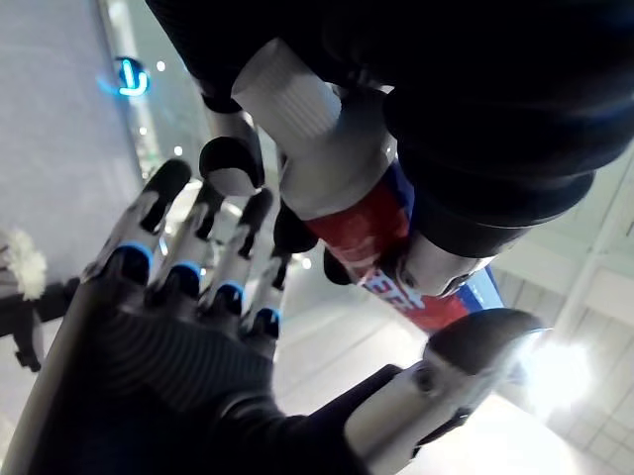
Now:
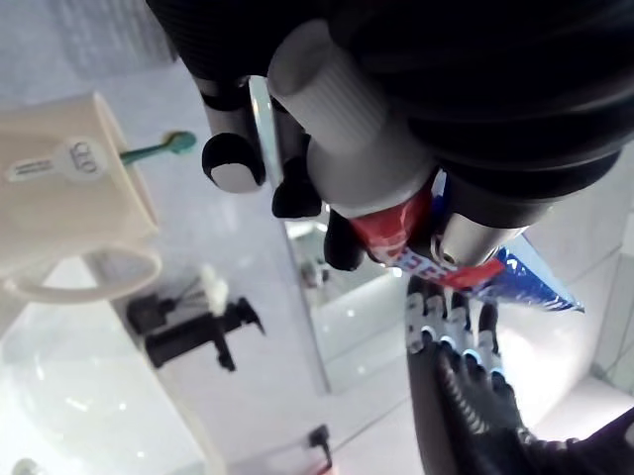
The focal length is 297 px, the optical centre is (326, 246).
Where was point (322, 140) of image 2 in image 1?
moved
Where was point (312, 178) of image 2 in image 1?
on the gripper
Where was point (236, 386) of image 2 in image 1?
hidden
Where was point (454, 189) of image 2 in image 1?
on the gripper
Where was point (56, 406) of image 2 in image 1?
out of view
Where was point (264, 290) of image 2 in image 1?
hidden
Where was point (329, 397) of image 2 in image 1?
hidden
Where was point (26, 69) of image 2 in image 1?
out of view
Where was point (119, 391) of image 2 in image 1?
out of view
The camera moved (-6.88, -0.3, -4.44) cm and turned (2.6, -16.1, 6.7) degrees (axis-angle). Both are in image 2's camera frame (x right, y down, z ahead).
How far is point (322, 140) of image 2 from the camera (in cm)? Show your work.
In image 1: it moved, so can't triangulate
Depth by eye ≈ 7.4 cm
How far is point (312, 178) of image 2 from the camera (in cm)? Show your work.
In image 1: it moves with the camera, so can't triangulate
Depth by eye ≈ 8.6 cm
